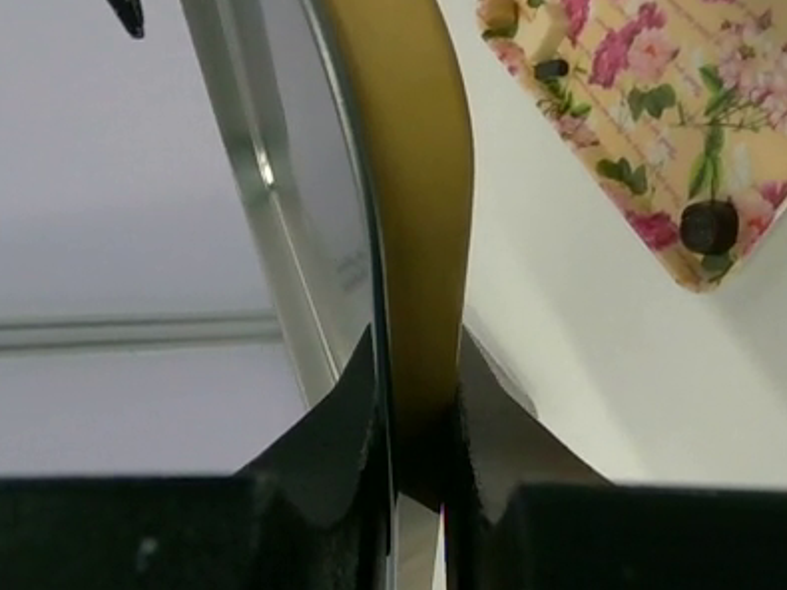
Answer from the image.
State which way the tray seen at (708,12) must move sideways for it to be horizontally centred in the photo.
left
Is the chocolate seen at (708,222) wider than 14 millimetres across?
yes
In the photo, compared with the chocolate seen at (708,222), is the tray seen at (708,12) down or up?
up
